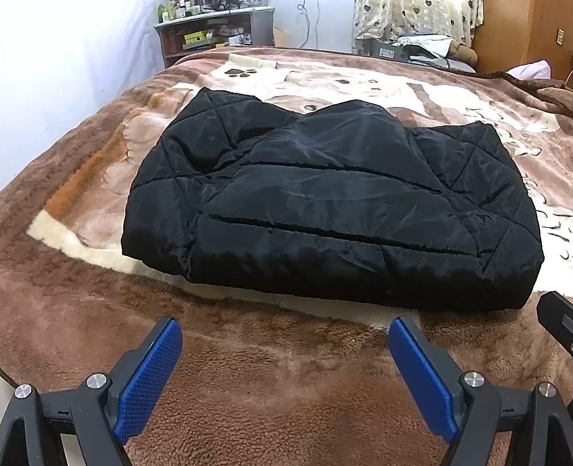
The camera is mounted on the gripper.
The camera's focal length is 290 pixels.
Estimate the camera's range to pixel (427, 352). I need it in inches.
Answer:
about 3.3 inches
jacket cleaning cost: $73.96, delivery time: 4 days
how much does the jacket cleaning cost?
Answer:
$73.96
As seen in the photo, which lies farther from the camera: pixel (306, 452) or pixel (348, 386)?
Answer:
pixel (348, 386)
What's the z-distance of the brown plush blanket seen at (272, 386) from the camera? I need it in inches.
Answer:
about 9.4 inches
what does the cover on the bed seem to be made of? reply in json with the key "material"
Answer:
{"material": "soft plush fabric"}
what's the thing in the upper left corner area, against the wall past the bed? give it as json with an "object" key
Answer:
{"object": "small shelf unit with items on it"}
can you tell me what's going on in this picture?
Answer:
a dark, puffy folded garment lies on a bed with a brown and cream plush blanket, with black and blue gripper fingers reaching in from the bottom.
